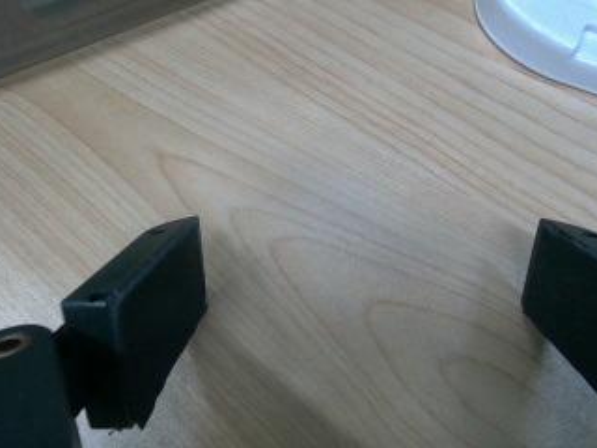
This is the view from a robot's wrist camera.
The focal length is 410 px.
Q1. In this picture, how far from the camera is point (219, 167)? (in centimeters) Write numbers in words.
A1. Twelve centimetres

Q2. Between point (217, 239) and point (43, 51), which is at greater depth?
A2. Point (43, 51)

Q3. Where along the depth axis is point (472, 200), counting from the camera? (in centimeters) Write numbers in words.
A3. Eleven centimetres

